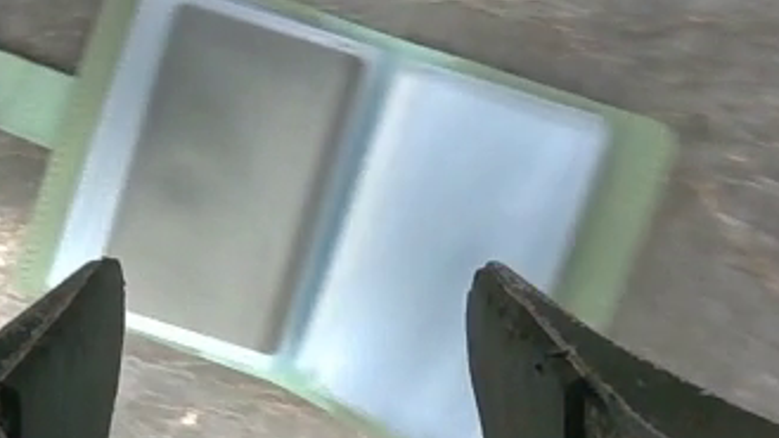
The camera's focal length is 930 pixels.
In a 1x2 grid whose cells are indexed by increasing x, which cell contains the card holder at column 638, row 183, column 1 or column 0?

column 1

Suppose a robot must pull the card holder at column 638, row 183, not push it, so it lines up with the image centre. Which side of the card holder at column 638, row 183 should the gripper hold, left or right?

left

